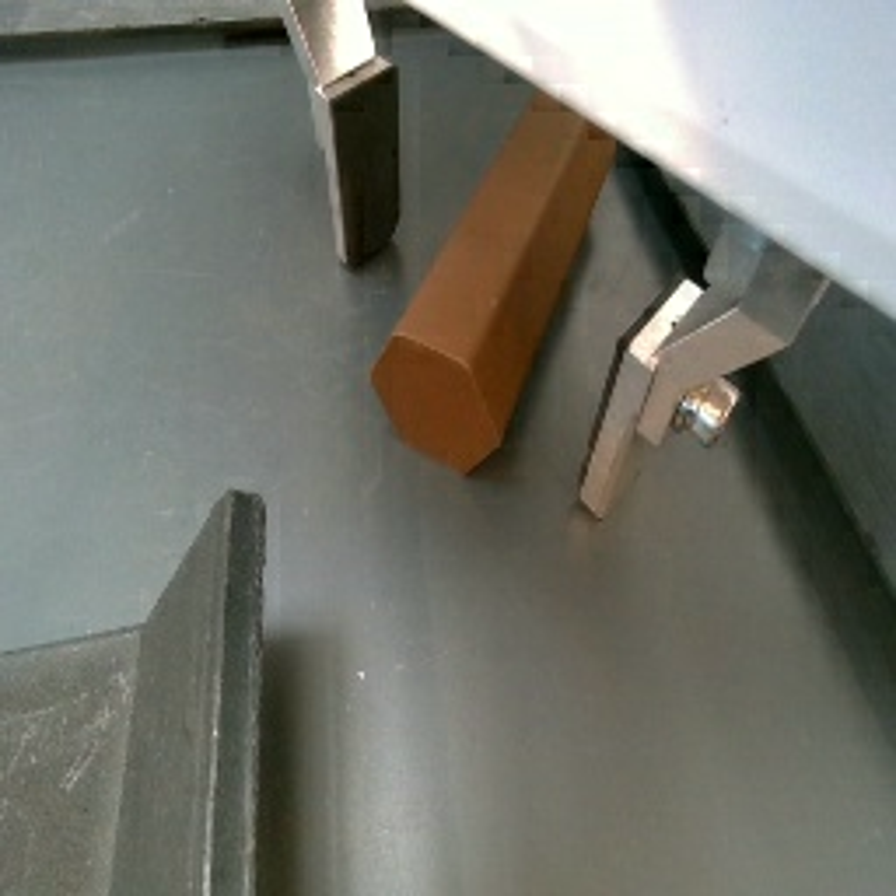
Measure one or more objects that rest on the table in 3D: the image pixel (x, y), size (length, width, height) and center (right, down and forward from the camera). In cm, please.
1. brown hexagonal prism: [449, 379]; [9.2, 3.0, 2.9]; [1.9, -3.6, 14.8] cm

